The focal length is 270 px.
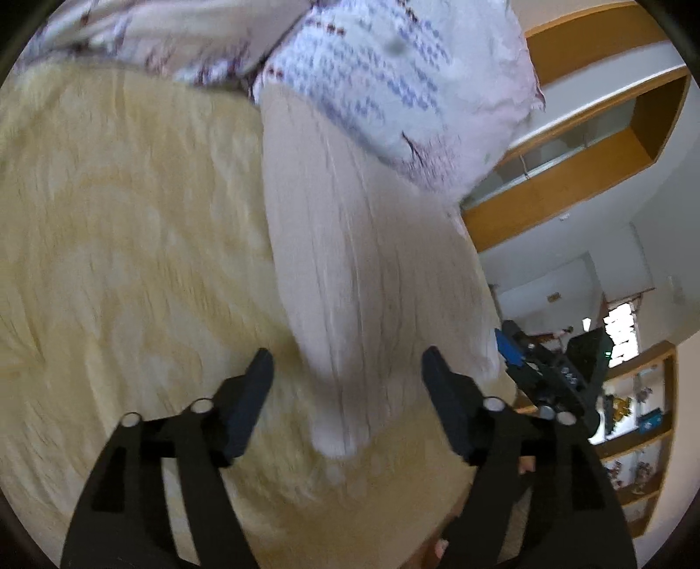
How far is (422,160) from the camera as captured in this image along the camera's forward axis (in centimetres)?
29.9

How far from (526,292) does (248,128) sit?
16.006ft

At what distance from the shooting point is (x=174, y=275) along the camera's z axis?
10.9 cm

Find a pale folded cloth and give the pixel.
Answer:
[372,270]

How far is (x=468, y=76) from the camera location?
221 millimetres

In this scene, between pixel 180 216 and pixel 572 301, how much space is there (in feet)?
16.537

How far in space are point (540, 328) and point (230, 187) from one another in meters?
4.972

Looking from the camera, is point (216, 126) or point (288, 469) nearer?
point (288, 469)

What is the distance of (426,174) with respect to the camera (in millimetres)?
323

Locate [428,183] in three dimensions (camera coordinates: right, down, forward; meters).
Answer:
(0.109, -0.141, 0.342)

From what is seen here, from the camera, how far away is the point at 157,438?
5.7 centimetres

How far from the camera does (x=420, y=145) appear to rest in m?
0.279

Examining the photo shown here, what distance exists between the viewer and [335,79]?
0.188 meters

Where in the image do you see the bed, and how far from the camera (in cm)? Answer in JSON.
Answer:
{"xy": [131, 240], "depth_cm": 9.6}

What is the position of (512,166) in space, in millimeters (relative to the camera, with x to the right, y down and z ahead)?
(1010, -733, 1320)

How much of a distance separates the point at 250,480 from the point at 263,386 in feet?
0.176

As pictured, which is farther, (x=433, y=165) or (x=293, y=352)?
(x=433, y=165)

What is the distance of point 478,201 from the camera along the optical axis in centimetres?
159.5

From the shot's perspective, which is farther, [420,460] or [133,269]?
[420,460]
